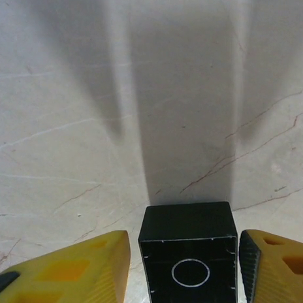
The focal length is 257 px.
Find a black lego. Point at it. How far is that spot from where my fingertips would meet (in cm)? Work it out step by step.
Where the fingertips would meet: pixel (185, 243), depth ≈ 9.3 cm
Black lego: pixel (187, 251), depth ≈ 8.4 cm
Forward = object depth − fingertip depth = 8.4 − 9.3 = -0.9 cm
Right of the fingertips ≈ 0.1 cm
Down from the fingertips ≈ -0.1 cm
Distance = √(forward² + right² + down²) = √((-0.9)² + 0.1² + (-0.1)²) = 0.9 cm
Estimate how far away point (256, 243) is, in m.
0.077
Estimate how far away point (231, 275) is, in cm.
8.8
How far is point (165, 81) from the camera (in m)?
0.086
